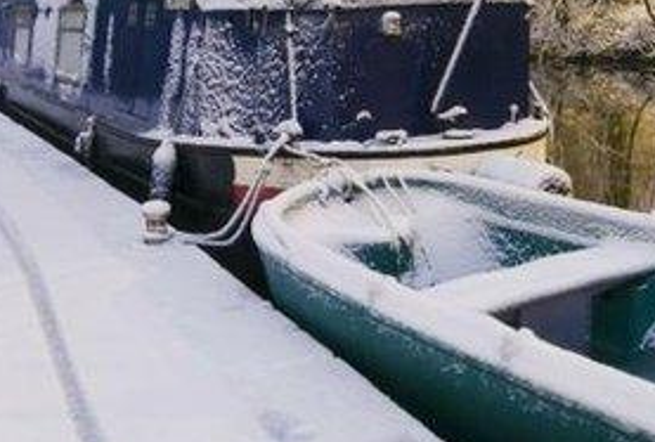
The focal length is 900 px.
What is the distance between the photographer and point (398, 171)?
6.01 meters

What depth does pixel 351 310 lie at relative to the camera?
4173 mm

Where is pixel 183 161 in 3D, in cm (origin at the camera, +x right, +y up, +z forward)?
(-118, 49, 730)

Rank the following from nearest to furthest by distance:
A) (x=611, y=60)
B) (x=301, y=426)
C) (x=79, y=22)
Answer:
(x=301, y=426) < (x=79, y=22) < (x=611, y=60)

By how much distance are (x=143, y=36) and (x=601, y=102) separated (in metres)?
11.5

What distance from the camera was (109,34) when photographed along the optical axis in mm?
9366

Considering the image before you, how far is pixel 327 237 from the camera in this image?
16.8ft

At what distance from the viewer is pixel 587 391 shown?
3.03 m

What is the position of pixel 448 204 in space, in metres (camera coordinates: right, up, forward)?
(0.78, 0.11, 5.91)

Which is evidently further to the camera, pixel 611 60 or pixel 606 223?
pixel 611 60

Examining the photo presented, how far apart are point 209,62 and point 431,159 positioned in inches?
77.3

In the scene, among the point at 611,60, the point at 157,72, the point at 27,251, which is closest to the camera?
the point at 27,251

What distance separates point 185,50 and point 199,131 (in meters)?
0.83

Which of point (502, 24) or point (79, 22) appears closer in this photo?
point (502, 24)

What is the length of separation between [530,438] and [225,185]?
4.04 metres

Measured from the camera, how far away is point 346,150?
6.41m

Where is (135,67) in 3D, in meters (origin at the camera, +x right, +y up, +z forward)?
(-1.87, 1.50, 8.64)

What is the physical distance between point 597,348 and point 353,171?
77.3 inches

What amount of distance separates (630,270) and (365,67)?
271 centimetres

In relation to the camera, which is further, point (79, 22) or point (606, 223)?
point (79, 22)

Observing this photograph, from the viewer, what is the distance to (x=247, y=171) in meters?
6.66

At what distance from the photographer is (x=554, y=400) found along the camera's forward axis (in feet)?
10.3

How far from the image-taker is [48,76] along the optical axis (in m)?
11.9
